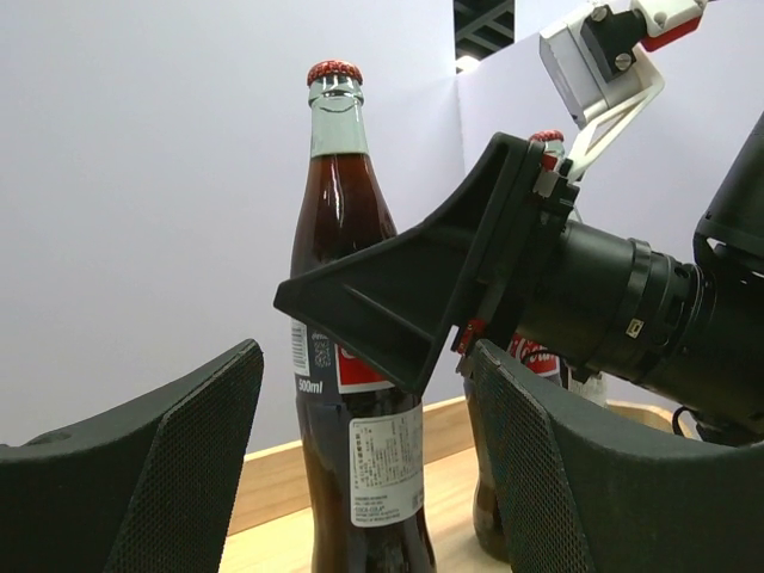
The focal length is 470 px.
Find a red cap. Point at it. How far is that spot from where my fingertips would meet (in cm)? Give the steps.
Where the fingertips would meet: at (365, 351), depth ≈ 14.9 cm
Red cap: at (332, 66), depth ≈ 22.3 cm
Ahead = object depth - fingertip depth = 22.3 - 14.9 = 7.4 cm
Right of the fingertips ≈ -1.9 cm
Down from the fingertips ≈ -12.7 cm
Straight-line distance = sqrt(ahead^2 + right^2 + down^2) = sqrt(7.4^2 + (-1.9)^2 + (-12.7)^2) = 14.8 cm
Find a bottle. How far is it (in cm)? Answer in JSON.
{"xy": [359, 424], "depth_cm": 20.6}
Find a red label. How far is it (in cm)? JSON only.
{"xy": [544, 364], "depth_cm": 27.1}
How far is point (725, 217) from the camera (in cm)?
17.3
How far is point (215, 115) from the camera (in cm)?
50.3
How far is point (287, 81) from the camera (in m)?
0.554
